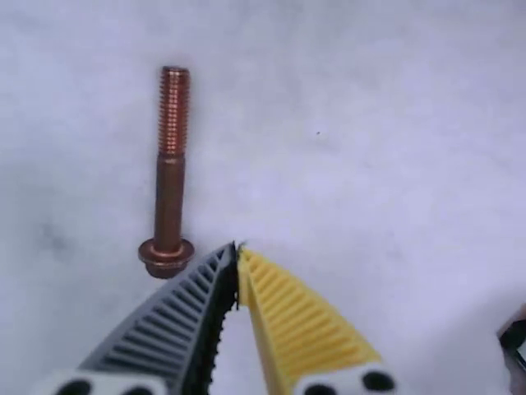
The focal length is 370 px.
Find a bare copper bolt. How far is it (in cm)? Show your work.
Location: (167, 253)
Endpoints: (162, 277), (189, 74)
Span in the image = sqrt((189 - 162)^2 + (277 - 74)^2) = 205 px
Real span: about 7.5 cm
Distance from the camera = focal length * real span / span in the image = 370 * 7.5 / 205 = 13.5 cm
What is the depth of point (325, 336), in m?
0.091
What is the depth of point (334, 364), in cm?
8.4
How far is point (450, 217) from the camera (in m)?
0.153
